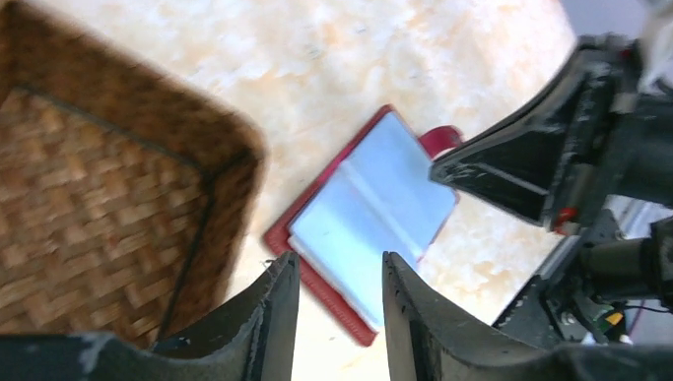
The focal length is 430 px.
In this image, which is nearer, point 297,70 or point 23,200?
point 23,200

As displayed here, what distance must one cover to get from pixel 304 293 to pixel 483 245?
189 mm

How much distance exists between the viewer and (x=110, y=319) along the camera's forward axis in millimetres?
206

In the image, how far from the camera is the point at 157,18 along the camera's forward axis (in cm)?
25.4

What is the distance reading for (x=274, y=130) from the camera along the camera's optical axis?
283 mm

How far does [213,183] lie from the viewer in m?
0.247

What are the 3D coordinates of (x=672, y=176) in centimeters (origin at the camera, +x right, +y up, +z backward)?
(16.9, 0.7, -21.1)

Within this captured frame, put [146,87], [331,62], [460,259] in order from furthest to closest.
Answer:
[460,259], [331,62], [146,87]

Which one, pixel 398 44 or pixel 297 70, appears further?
pixel 398 44

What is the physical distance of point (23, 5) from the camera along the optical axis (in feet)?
0.491

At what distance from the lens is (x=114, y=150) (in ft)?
0.736

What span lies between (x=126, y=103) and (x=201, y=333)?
0.157 meters

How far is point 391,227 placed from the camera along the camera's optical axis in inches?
12.13

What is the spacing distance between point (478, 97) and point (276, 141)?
236mm

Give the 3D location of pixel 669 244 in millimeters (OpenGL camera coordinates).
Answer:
(300, -49, -375)

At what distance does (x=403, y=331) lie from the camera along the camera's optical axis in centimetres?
9.4

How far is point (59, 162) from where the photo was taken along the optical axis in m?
0.209

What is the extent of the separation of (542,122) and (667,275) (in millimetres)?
259

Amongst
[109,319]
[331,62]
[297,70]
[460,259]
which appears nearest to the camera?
[109,319]

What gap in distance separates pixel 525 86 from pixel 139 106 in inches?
16.65

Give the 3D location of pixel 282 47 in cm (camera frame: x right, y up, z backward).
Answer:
(-3.8, 10.0, -30.2)

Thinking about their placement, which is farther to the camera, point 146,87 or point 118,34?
point 118,34

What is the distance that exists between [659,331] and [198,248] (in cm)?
59.4
